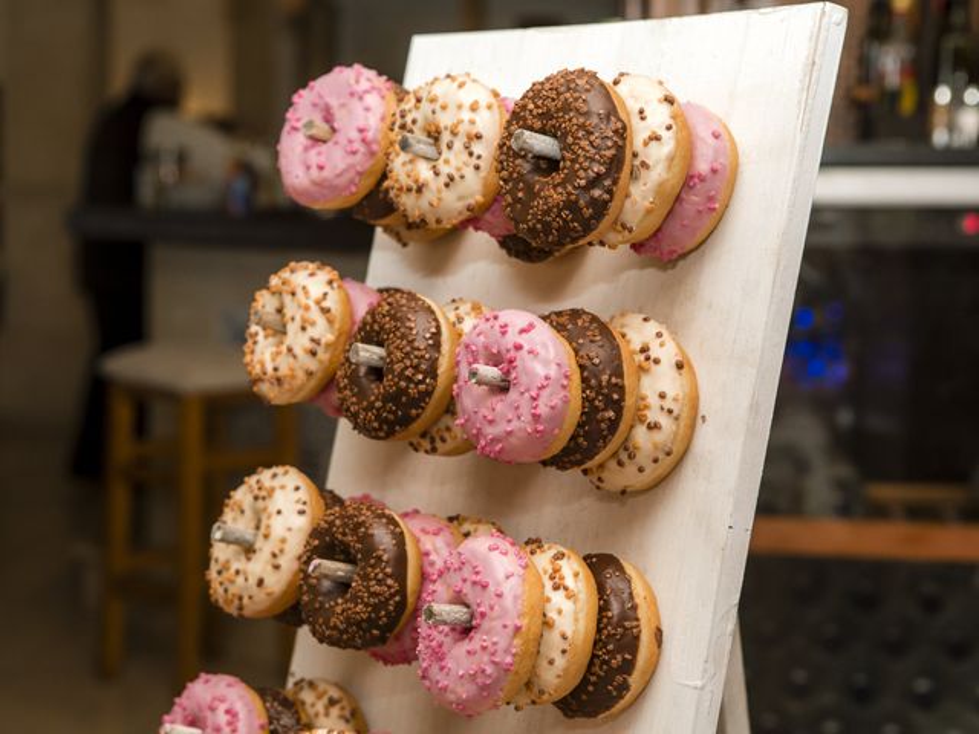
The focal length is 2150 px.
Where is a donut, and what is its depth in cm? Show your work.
Pixel: (580, 167)
Opposite edges: (551, 254), (583, 69)
Size in pixels = sqrt((583 - 551)^2 + (254 - 69)^2) = 188 px
Physical size ≈ 9.2 cm
Depth = focal length * physical size / size in pixels = 2150 * 9.2 / 188 = 105.2 cm
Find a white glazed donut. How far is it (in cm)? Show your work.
Pixel: (652, 409)
Opposite edges: (640, 490), (664, 326)
Size in pixels = sqrt((664 - 640)^2 + (490 - 326)^2) = 166 px
Physical size ≈ 8.2 cm
Depth = focal length * physical size / size in pixels = 2150 * 8.2 / 166 = 106.2 cm
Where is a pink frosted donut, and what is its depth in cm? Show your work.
Pixel: (491, 630)
Opposite edges: (464, 714), (502, 534)
Size in pixels = sqrt((502 - 464)^2 + (714 - 534)^2) = 184 px
Physical size ≈ 8.9 cm
Depth = focal length * physical size / size in pixels = 2150 * 8.9 / 184 = 104.0 cm
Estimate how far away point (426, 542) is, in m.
1.12
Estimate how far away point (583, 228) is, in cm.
105.2
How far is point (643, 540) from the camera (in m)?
1.09
